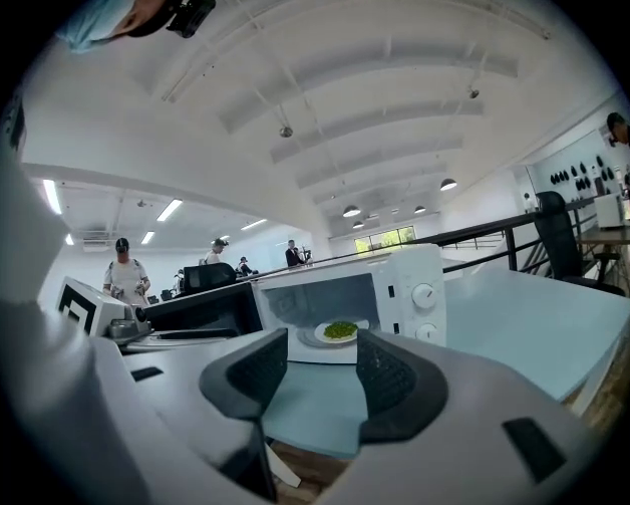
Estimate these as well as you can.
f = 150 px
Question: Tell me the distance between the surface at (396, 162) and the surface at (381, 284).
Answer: about 4981 mm

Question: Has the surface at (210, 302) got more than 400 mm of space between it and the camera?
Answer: no

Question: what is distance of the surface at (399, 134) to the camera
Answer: about 2860 mm

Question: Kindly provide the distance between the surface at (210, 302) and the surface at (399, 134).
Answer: about 4586 mm

